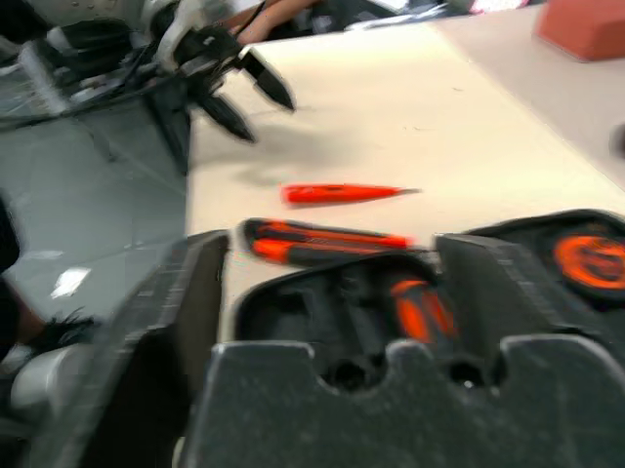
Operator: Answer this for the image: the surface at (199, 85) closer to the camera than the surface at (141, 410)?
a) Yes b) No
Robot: b
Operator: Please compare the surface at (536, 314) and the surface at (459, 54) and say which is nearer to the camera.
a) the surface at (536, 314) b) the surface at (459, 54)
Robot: a
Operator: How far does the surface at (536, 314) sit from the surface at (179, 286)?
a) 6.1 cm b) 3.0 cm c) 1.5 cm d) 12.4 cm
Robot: a
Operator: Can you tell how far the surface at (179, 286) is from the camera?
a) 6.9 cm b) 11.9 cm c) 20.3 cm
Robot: a
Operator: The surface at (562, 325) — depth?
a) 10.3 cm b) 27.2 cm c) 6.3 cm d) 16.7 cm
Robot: c
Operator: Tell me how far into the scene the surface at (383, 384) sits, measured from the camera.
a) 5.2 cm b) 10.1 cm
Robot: a
